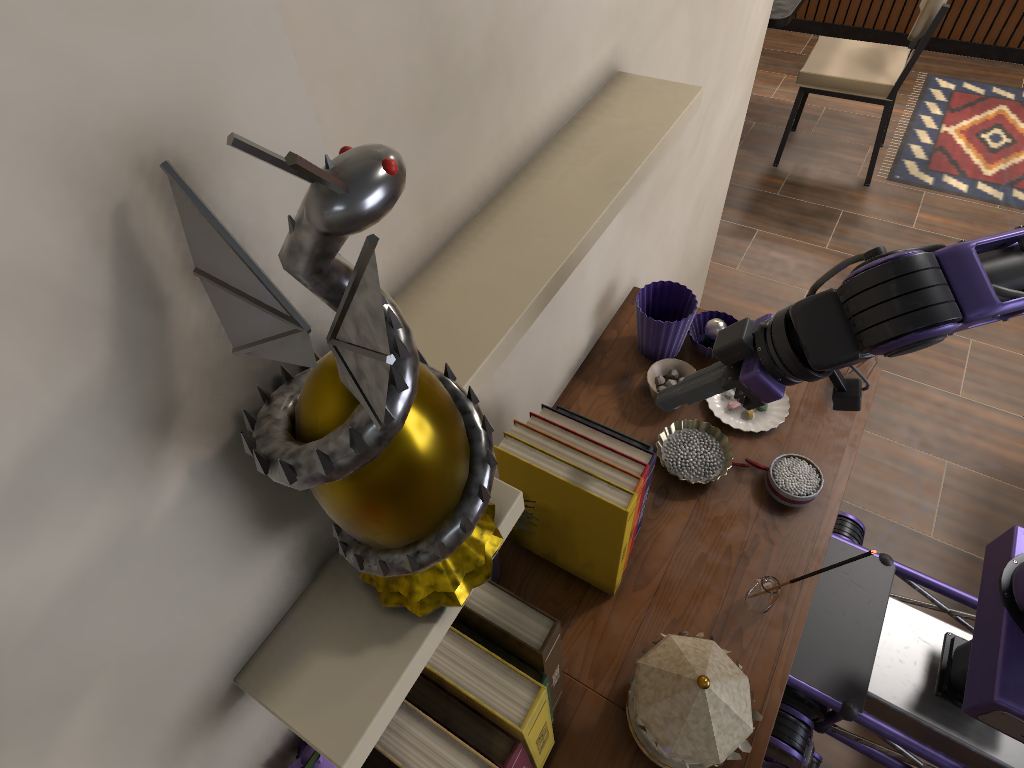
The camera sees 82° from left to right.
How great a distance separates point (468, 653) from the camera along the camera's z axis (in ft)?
1.724

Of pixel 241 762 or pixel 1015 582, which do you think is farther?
pixel 1015 582

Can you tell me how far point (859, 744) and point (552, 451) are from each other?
91.5 centimetres

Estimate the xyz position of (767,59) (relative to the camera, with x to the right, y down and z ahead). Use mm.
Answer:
(1624, -2062, 3741)

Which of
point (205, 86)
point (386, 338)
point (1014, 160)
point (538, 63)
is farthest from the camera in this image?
point (1014, 160)

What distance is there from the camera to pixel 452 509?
0.984 ft

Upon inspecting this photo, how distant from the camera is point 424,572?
1.148 ft

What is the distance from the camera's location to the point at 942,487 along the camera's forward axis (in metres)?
1.895

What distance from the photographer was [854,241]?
2.638m

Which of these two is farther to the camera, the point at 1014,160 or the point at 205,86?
the point at 1014,160

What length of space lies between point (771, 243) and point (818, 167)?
2.247 ft

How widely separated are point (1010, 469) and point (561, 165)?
6.789ft

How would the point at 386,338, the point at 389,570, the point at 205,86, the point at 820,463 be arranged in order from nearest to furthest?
the point at 386,338 < the point at 205,86 < the point at 389,570 < the point at 820,463

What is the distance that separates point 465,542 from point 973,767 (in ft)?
3.998

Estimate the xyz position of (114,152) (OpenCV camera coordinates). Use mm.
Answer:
(-130, -76, 193)

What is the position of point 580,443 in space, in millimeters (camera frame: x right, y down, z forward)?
(87, 76, 748)

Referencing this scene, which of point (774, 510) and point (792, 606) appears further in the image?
point (774, 510)

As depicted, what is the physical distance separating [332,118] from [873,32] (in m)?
4.578

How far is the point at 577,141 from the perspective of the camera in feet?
2.276

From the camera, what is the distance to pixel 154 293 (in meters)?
0.222

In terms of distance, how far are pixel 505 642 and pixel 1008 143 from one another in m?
3.802

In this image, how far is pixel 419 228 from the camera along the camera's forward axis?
548 millimetres

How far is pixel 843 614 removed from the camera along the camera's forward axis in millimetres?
1104
